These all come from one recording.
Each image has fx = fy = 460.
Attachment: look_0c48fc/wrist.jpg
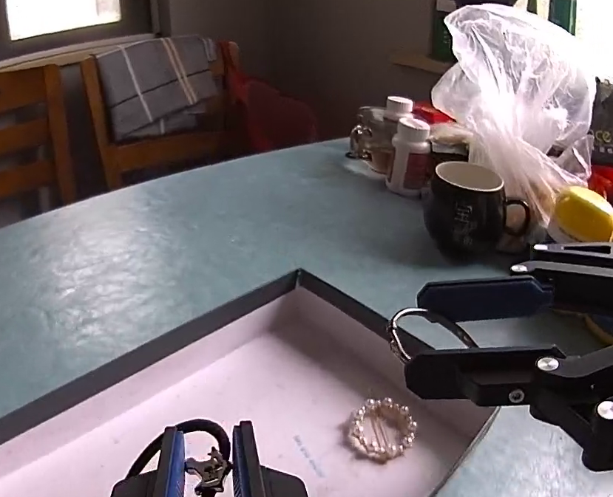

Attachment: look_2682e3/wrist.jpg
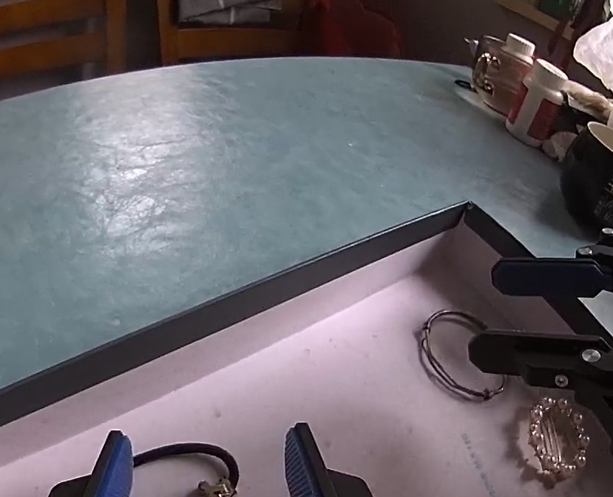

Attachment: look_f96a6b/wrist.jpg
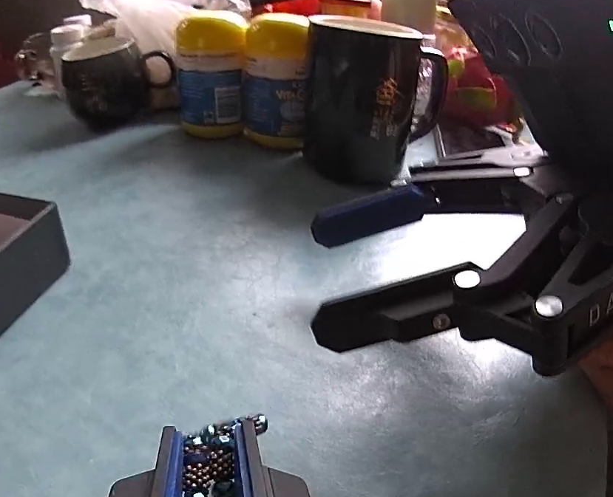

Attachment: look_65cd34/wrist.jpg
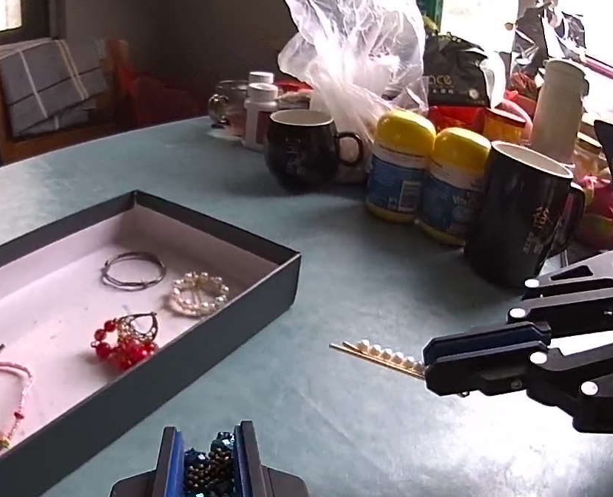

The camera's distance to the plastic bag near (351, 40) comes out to 518 millimeters.
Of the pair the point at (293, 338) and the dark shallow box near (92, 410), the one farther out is the point at (293, 338).
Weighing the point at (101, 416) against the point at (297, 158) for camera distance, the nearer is the point at (101, 416).
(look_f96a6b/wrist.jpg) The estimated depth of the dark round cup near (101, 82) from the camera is 370 millimeters.
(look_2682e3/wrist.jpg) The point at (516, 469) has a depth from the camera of 166 millimeters.
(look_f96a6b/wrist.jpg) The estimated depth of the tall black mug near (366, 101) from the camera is 295 millimeters.
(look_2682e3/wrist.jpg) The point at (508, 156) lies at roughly 422 millimeters from the camera.
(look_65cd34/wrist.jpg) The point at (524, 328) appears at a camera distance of 184 millimeters.
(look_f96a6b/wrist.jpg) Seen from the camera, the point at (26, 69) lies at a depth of 489 millimeters.
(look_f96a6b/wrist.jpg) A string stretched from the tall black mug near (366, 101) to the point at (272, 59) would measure 87 millimeters.
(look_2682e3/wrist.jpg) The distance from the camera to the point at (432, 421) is 176 millimeters.
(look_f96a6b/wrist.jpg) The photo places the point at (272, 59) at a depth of 330 millimeters.
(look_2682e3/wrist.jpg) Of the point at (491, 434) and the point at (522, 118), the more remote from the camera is the point at (522, 118).
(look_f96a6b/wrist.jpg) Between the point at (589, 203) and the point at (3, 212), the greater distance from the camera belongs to the point at (3, 212).
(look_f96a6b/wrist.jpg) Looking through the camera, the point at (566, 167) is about 169 millimeters away.
